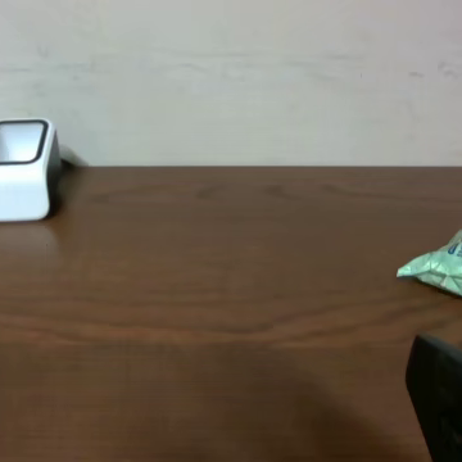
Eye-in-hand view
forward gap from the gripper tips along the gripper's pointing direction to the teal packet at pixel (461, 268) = 231 millimetres
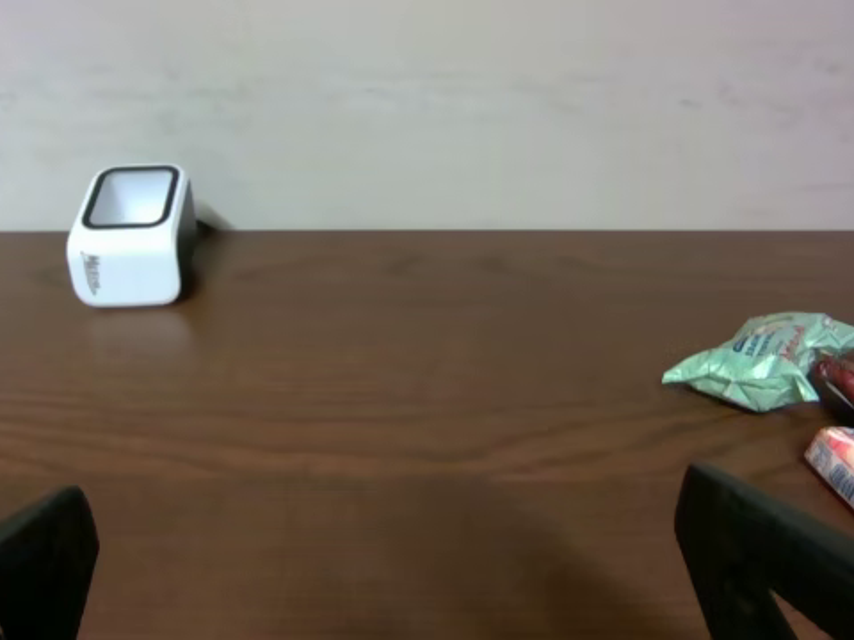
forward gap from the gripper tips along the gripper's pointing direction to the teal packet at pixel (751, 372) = 231 millimetres
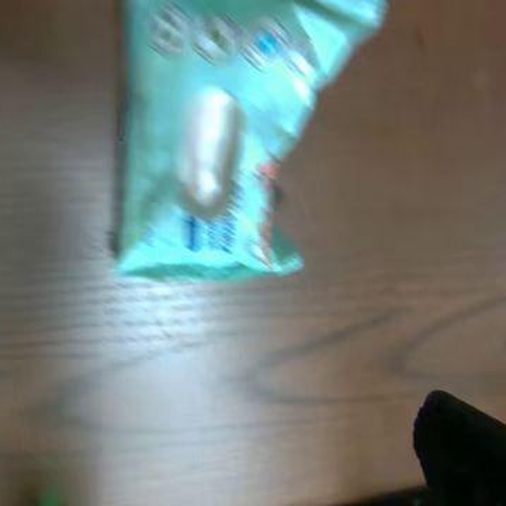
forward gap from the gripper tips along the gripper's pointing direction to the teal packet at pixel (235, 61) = 78 millimetres
